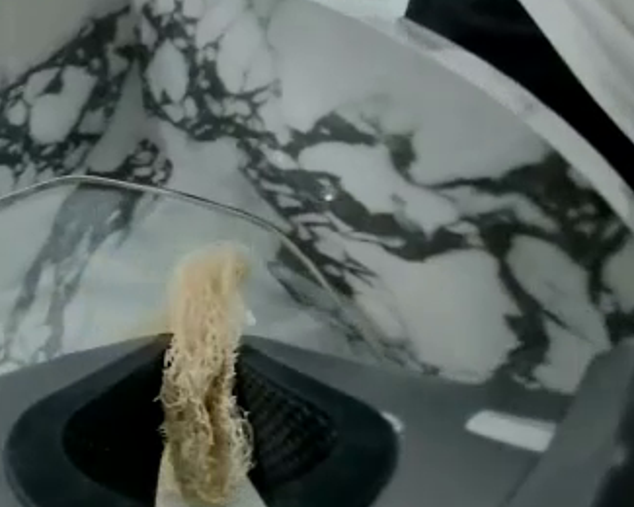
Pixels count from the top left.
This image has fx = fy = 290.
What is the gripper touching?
Seemingly a pale, stringy, fibrous piece

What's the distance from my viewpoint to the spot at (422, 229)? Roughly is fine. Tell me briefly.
Roughly 11 cm from the viewpoint.

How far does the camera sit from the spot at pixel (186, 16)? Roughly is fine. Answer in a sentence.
I'd estimate 11 cm.

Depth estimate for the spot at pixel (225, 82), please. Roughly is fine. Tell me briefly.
Maybe 12 cm.

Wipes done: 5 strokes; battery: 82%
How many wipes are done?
5 strokes

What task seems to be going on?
Unclear, maybe wiping or handling something

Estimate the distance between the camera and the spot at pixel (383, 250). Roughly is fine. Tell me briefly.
Looks like 13 cm.

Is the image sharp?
No, it's soft and slightly blurry

